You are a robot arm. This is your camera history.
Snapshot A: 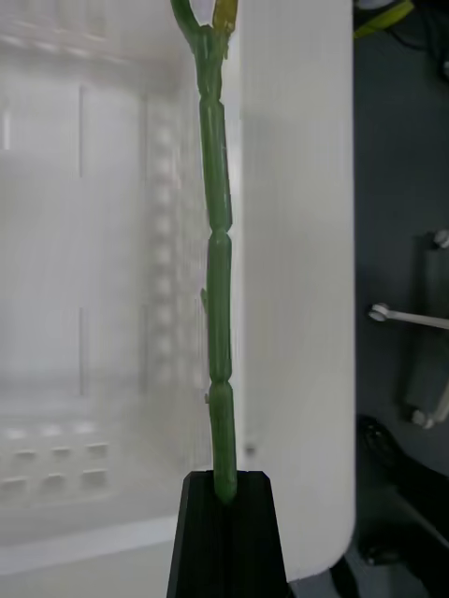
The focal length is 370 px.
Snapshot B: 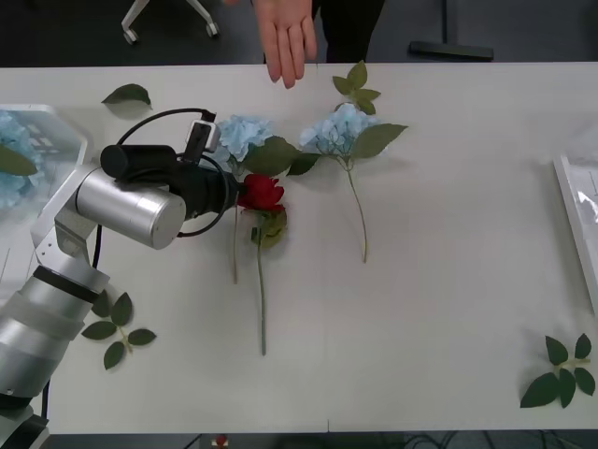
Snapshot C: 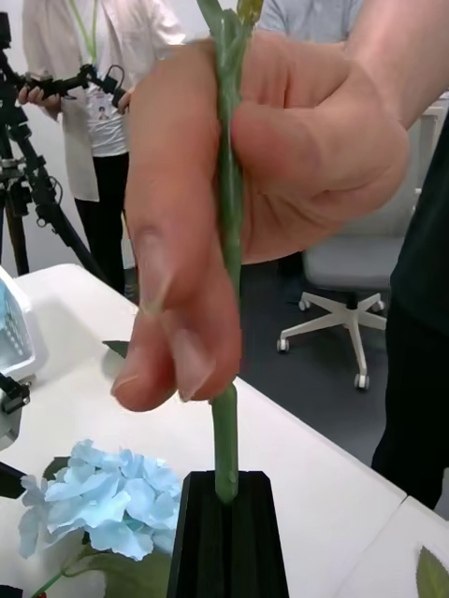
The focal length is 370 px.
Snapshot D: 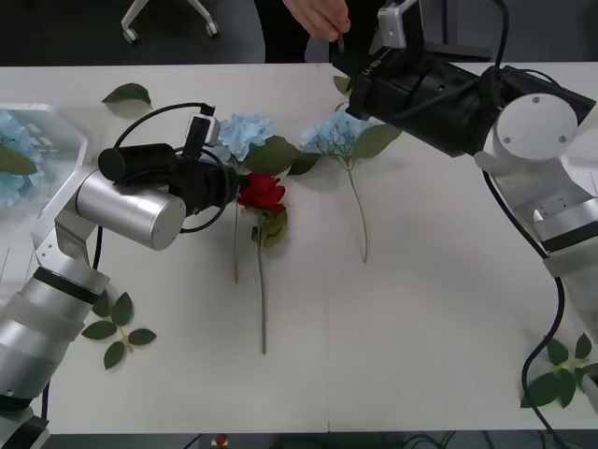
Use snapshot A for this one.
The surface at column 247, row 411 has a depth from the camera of 35.1 cm.
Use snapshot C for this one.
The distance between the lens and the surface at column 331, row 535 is 34.4 cm.
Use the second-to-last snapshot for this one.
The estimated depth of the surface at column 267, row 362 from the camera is 170.9 cm.
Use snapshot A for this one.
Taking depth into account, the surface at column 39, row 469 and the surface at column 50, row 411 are 4.6 cm apart.
